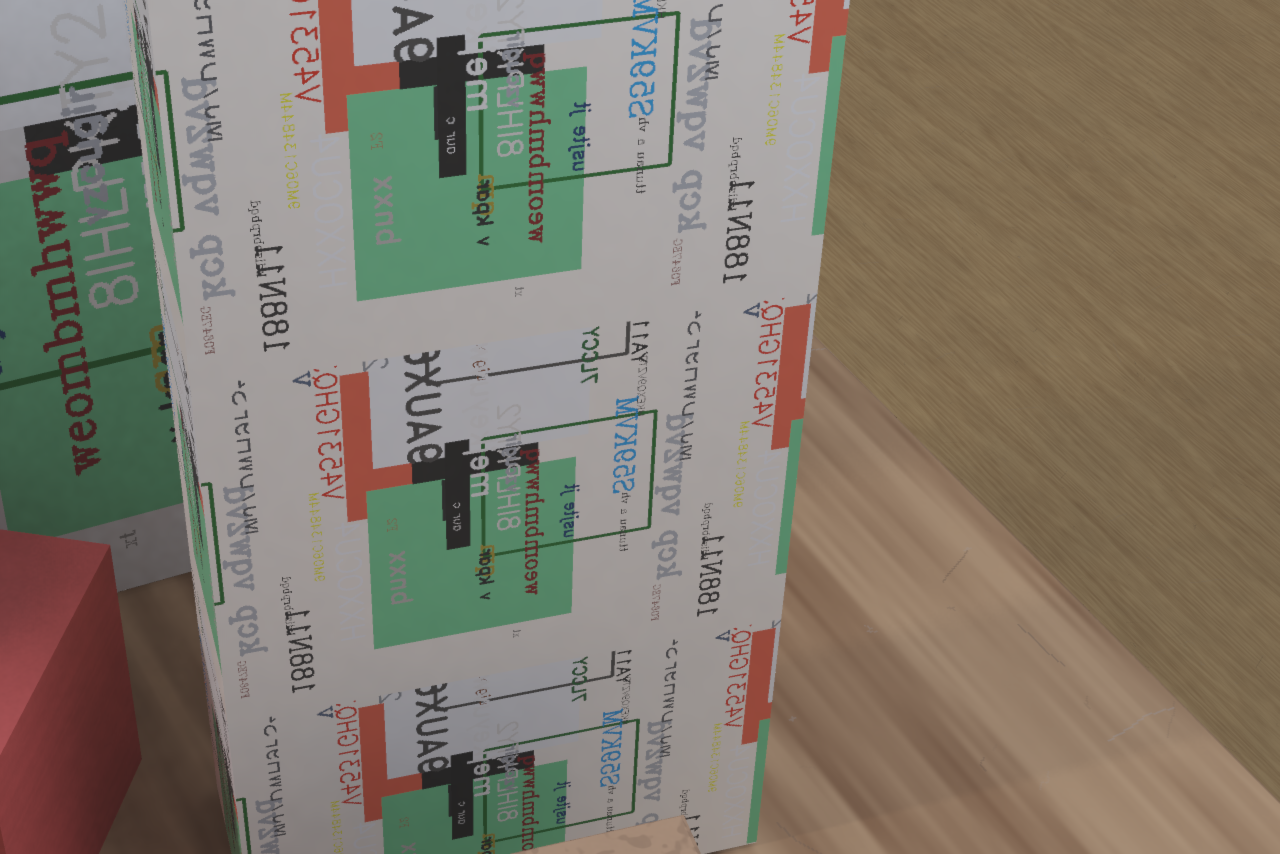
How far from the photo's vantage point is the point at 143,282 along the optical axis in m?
0.38

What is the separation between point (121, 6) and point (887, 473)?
188 mm

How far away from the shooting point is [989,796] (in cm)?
39.0

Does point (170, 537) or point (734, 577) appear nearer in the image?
point (734, 577)

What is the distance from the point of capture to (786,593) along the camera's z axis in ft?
1.41

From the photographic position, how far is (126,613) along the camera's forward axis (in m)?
0.42

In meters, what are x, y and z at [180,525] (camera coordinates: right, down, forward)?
(-0.087, 0.019, 0.417)

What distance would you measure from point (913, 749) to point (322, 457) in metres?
0.15

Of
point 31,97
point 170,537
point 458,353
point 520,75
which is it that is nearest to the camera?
point 520,75

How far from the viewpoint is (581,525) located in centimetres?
32.0

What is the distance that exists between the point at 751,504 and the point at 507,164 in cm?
7.5

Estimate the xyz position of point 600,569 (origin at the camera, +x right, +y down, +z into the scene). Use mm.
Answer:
(-6, 21, 326)

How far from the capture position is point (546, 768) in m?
0.35

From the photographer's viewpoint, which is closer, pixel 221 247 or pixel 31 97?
pixel 221 247

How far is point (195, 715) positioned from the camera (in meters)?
0.40

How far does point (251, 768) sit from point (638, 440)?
0.255ft

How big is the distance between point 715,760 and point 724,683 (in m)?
0.02

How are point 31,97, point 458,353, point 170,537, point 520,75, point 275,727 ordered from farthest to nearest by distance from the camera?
point 170,537
point 31,97
point 275,727
point 458,353
point 520,75

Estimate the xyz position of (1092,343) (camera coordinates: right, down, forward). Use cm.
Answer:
(42.4, -7.8, 207.2)

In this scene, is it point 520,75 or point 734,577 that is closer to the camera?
point 520,75

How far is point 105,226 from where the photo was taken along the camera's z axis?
0.37 meters

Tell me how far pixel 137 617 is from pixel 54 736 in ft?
0.24

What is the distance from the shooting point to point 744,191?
11.46 inches
